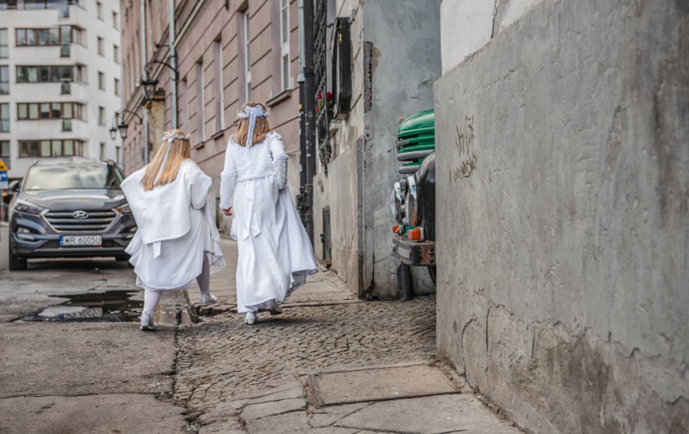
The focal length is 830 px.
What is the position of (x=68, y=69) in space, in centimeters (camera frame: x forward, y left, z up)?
(6097, 2026, 1079)

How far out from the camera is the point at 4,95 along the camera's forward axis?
6119cm

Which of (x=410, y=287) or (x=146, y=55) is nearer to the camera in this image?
(x=410, y=287)

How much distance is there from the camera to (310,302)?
725 cm

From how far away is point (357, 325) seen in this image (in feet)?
19.2

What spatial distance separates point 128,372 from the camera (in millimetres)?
4777

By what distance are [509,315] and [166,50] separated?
25.7m

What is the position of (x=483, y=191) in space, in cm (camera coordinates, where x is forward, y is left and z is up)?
(366, -61, 11)

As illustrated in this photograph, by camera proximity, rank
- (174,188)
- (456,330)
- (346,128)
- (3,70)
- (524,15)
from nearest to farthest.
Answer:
(524,15)
(456,330)
(174,188)
(346,128)
(3,70)

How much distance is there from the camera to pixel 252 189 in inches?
260

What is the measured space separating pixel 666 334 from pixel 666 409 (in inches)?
7.6

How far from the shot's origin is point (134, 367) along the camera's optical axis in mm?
4914

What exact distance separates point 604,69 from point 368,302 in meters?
4.77

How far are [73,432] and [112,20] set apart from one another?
2579 inches

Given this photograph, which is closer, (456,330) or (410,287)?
(456,330)

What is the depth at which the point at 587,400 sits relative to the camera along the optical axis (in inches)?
101

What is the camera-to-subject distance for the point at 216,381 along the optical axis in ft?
14.9

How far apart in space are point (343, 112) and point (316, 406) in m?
4.90

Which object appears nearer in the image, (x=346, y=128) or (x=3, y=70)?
(x=346, y=128)

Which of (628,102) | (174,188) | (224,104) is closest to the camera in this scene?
(628,102)

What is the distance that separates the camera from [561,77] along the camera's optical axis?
2.74 m

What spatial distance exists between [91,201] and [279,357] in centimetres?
750

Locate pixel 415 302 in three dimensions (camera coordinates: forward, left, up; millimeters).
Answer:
(6805, -585, -697)
